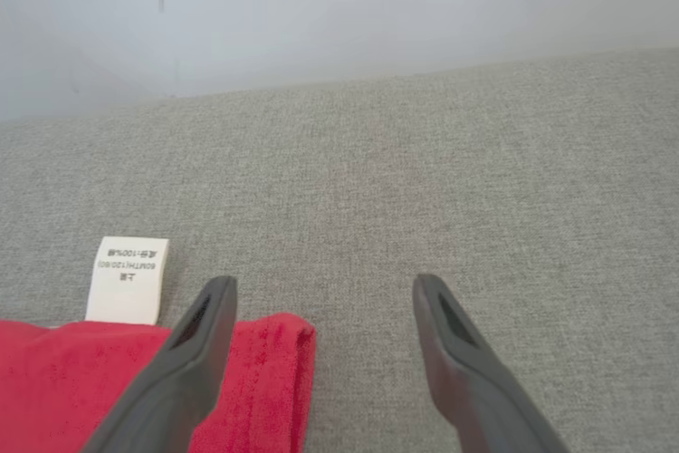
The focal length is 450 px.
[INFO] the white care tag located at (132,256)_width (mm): 25
